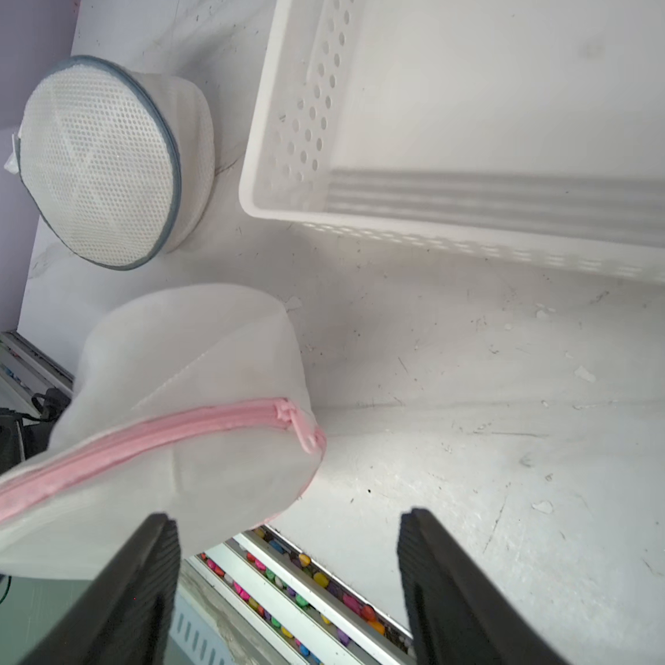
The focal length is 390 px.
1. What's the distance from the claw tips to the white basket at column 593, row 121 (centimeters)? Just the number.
26.2
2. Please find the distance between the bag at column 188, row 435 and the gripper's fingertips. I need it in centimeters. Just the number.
5.6
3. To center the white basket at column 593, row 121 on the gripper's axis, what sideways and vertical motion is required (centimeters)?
17.3 right, 7.8 up
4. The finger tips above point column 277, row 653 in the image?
yes
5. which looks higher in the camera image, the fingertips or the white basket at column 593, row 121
the white basket at column 593, row 121
